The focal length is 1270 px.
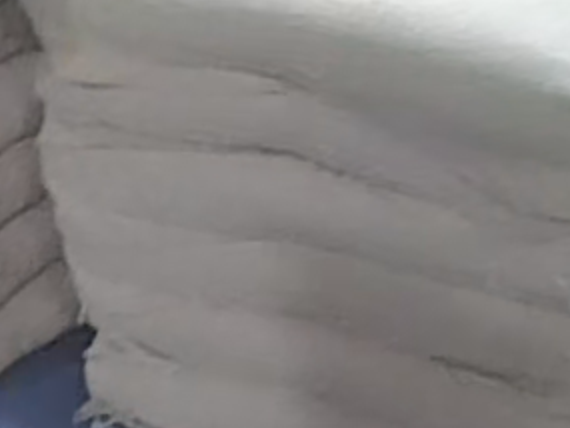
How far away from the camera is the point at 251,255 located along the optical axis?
2.995ft

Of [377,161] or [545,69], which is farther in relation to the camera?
[377,161]

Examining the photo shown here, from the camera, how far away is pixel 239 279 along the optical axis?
0.93m

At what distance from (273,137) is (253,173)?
38 millimetres

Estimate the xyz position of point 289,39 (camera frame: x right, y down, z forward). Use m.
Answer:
(0.002, -0.109, 0.796)

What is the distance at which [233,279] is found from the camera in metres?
0.93

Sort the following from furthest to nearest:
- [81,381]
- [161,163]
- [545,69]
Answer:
[81,381] > [161,163] > [545,69]

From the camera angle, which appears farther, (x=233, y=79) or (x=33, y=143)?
(x=33, y=143)

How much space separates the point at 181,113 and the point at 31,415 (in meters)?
0.30

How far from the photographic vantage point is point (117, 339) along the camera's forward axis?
1.01 m

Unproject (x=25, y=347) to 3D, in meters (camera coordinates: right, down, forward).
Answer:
(-0.224, 0.114, 1.078)

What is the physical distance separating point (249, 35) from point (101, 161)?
0.19m

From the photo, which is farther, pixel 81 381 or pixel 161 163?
pixel 81 381

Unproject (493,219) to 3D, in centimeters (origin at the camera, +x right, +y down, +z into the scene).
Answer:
(12.9, 0.3, 80.5)

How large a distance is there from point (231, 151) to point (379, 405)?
208mm

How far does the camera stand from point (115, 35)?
2.847ft

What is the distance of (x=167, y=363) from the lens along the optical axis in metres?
0.99

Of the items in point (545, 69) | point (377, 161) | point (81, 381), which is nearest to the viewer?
point (545, 69)

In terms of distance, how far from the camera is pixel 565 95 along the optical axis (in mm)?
690

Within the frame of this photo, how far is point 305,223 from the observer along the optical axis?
0.88 m

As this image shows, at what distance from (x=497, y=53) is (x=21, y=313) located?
1.782ft

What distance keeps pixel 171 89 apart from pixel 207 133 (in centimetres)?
4.0

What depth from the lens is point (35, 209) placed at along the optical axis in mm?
1041
